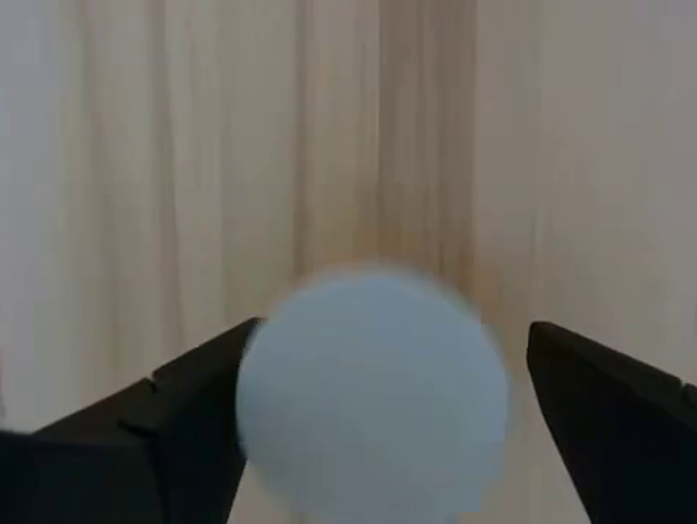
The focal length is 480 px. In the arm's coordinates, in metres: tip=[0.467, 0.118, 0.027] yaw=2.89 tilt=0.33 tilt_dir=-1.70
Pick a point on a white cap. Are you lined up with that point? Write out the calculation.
White cap: at (371, 392)
Spot straight below the gripper: (410, 346)
Offset right in the image ≈ -0.007 m
Offset up in the image ≈ 0.000 m
Image right, in the arm's axes = (cos(yaw), sin(yaw)) = (cos(2.89), sin(2.89)) = (-0.969, 0.249)
Image up, in the arm's axes = (-sin(yaw), cos(yaw)) = (-0.249, -0.969)
Move = offset right × image right + offset up × image up = -0.007 × (-0.969, 0.249) + 0.000 × (-0.249, -0.969) = (0.007, -0.002) m
Target = tip + move = (0.467, 0.118) + (0.007, -0.002) = (0.474, 0.116) m
Length of the move = √(0.007² + (-0.002)²) = 0.007 m
Lined up (within 0.02 m)? 0.007 < 0.02, so yes
